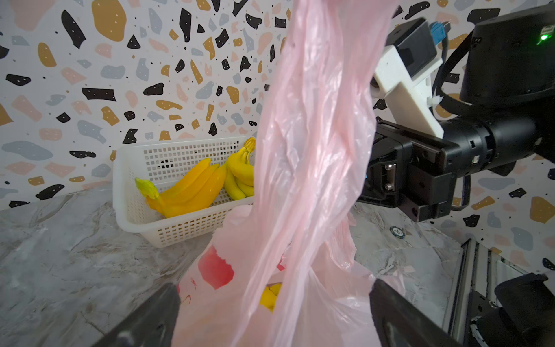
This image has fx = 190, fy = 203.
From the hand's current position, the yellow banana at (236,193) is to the left.
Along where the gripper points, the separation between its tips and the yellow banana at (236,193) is 0.369m.
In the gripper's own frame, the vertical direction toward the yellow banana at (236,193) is down.
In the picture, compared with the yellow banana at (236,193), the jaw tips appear lower.
